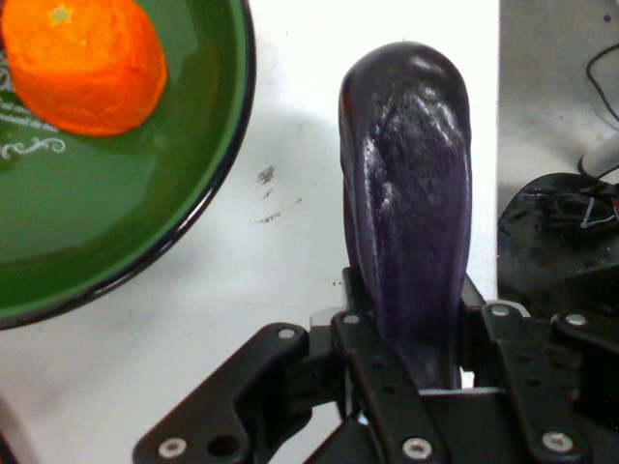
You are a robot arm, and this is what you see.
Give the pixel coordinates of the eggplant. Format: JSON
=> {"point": [412, 212]}
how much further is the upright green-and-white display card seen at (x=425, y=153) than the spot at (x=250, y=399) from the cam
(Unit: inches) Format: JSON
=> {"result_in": null}
